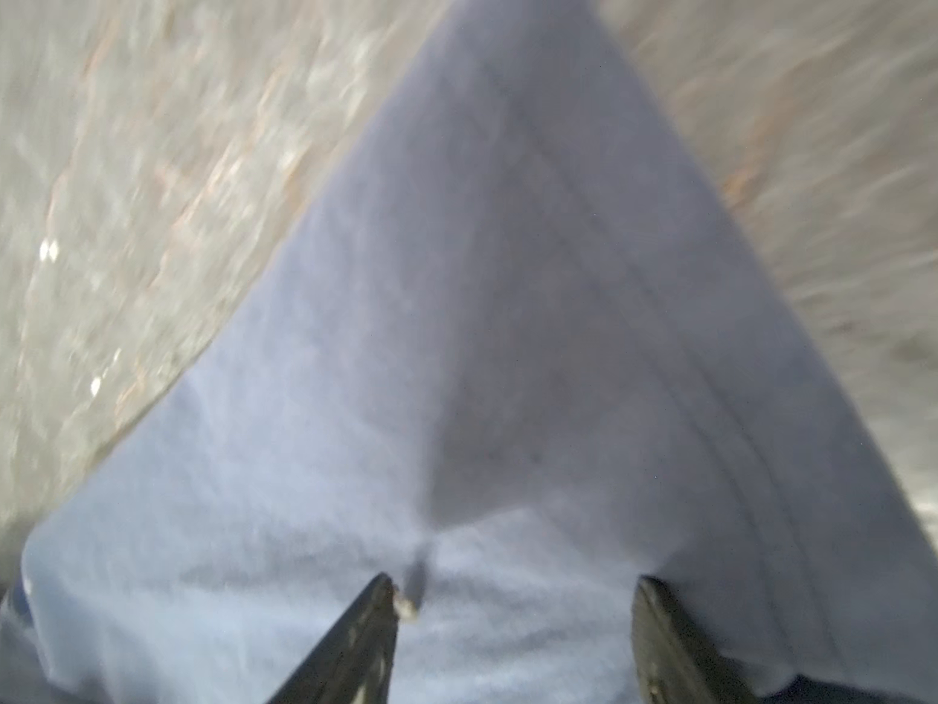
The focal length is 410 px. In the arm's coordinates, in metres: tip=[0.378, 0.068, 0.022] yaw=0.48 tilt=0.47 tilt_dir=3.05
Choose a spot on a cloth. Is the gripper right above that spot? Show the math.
Cloth: at (515, 384)
Spot straight below the gripper: (534, 562)
Error right in the picture ≈ -0.006 m
Error up in the picture ≈ 0.043 m
Picture right, in the arm's axes = (cos(yaw), sin(yaw)) = (cos(0.48), sin(0.48)) = (0.887, 0.462)
Picture up, in the arm's axes = (-sin(yaw), cos(yaw)) = (-0.462, 0.887)
Move = error right × picture right + error up × picture up = -0.006 × (0.887, 0.462) + 0.043 × (-0.462, 0.887) = (-0.025, 0.035) m
New position = tip + move = (0.378, 0.068) + (-0.025, 0.035) = (0.353, 0.103) m
Length of the move = √((-0.025)² + 0.035²) = 0.043 m
Lined up (within 0.02 m)? 0.043 ≥ 0.02, so no
